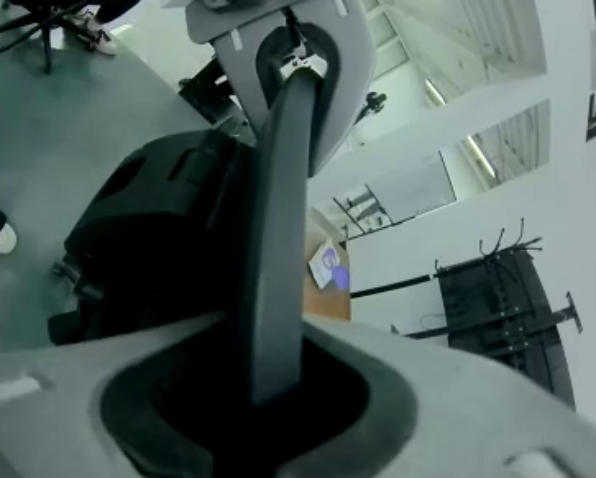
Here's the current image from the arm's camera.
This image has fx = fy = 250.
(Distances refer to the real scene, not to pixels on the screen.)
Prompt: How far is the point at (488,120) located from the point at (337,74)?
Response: 1.99 m

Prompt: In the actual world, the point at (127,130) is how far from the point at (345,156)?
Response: 1.65 m

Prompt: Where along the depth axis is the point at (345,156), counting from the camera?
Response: 2.01 m

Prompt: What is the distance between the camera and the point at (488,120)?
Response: 1.42 m

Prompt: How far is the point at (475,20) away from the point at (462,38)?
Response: 0.54 m

